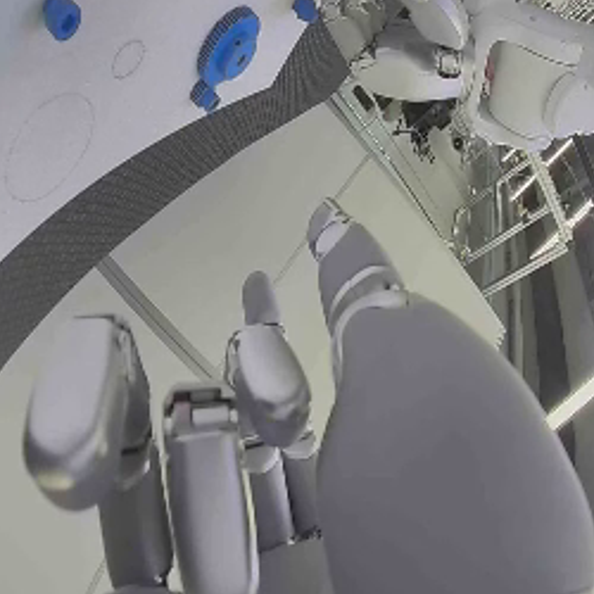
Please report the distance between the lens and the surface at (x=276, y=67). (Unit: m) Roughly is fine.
0.40 metres.
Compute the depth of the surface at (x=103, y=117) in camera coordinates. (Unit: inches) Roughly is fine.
8 inches.
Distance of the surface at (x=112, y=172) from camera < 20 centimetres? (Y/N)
N.
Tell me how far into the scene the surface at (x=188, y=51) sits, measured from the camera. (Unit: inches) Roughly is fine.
9 inches.
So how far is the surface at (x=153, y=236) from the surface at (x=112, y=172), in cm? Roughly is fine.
81 centimetres.
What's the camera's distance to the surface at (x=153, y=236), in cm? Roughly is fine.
101 centimetres.
